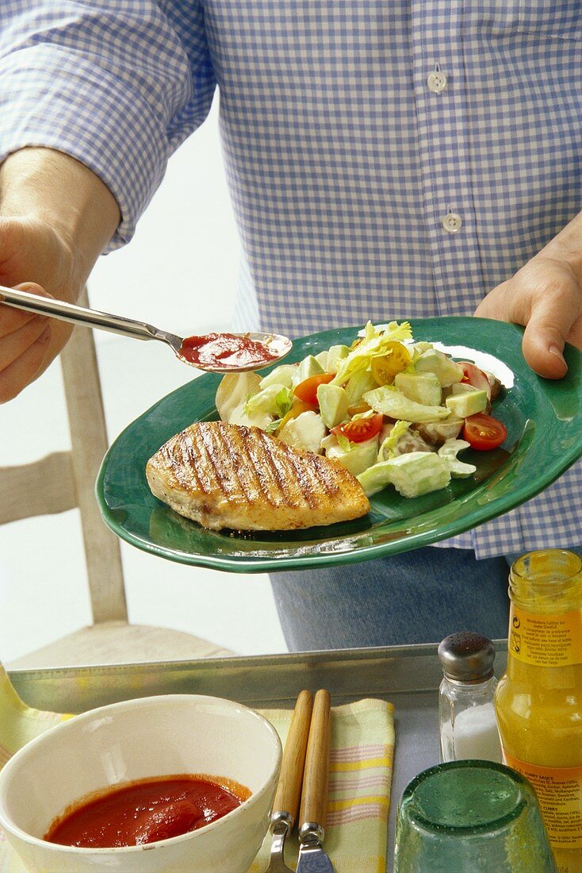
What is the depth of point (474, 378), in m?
1.495
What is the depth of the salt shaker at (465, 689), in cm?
136.4
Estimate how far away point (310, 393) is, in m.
1.507
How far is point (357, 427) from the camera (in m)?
1.466
